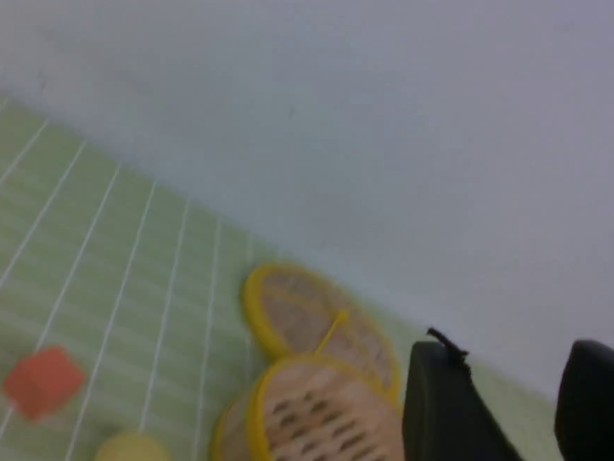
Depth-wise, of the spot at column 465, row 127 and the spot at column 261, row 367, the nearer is the spot at column 261, row 367.
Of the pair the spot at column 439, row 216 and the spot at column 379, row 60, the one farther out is the spot at column 439, row 216.
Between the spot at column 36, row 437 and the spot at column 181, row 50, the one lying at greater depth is the spot at column 181, row 50.
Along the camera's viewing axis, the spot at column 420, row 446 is 99 mm out.
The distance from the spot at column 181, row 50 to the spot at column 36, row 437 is 420 mm.
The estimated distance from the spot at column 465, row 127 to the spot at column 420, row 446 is 671 mm.
